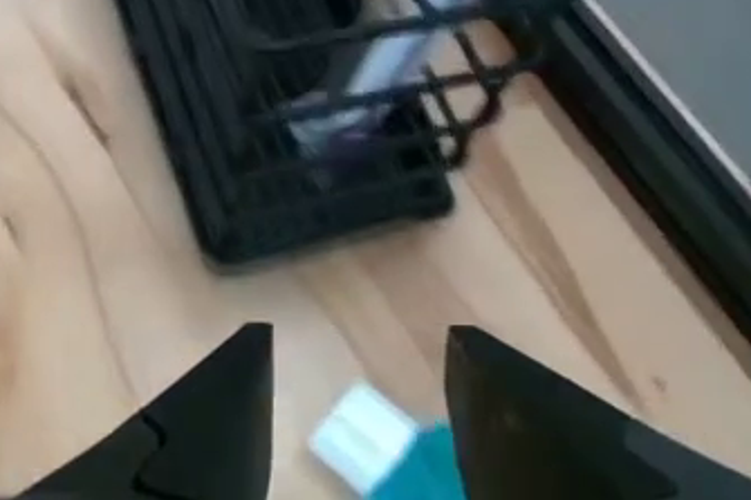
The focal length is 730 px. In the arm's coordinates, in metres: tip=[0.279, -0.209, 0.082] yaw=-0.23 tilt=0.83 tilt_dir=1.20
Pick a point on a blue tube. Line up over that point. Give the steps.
Blue tube: pixel (409, 496)
Spot straight below the gripper: (279, 455)
Gap right in the image ≈ 0.029 m
Gap up in the image ≈ -0.012 m
Image right, in the arm's axes = (cos(yaw), sin(yaw)) = (cos(-0.23), sin(-0.23)) = (0.974, -0.228)
Image up, in the arm's axes = (-sin(yaw), cos(yaw)) = (0.228, 0.974)
Move = gap right · image right + gap up · image up = 0.029 · (0.974, -0.228) + (-0.012) · (0.228, 0.974) = (0.026, -0.018) m
Target = tip + move = (0.279, -0.209) + (0.026, -0.018) = (0.305, -0.227) m
Length of the move = √(0.026² + (-0.018)²) = 0.032 m
Lined up already (within 0.02 m)? 0.032 ≥ 0.02, so no
